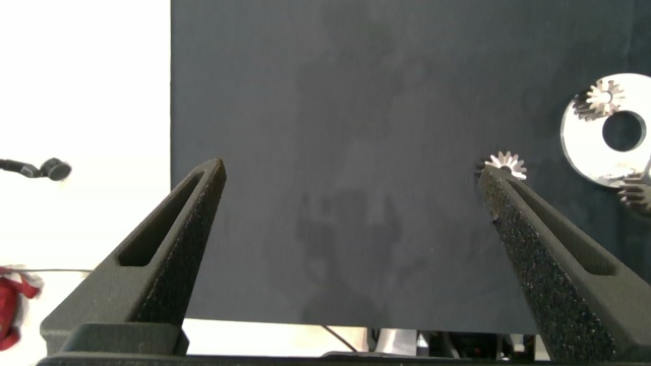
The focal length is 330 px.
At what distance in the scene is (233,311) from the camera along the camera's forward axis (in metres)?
0.453

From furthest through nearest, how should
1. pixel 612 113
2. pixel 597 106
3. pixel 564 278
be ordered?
pixel 612 113 → pixel 597 106 → pixel 564 278

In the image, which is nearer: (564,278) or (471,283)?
(564,278)

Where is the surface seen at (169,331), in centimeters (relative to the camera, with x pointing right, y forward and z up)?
(-3.0, 6.3, -2.9)

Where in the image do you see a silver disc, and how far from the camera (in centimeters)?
[583,147], 40.7 centimeters

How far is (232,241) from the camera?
45.2 cm

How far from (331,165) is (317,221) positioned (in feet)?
0.252

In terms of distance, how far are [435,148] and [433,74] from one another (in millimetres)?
97

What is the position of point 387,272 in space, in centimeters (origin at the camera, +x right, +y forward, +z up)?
(8.2, 43.7, -12.0)

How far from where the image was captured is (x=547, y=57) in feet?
1.367

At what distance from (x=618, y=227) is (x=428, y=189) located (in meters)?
0.242

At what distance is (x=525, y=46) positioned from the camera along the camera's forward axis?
1.373ft

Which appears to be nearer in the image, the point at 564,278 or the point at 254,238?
the point at 564,278

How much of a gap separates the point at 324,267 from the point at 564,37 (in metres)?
0.427

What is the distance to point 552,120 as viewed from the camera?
1.370 feet

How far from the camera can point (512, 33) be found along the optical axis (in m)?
0.419

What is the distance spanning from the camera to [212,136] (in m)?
0.451

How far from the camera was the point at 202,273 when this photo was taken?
0.455 metres
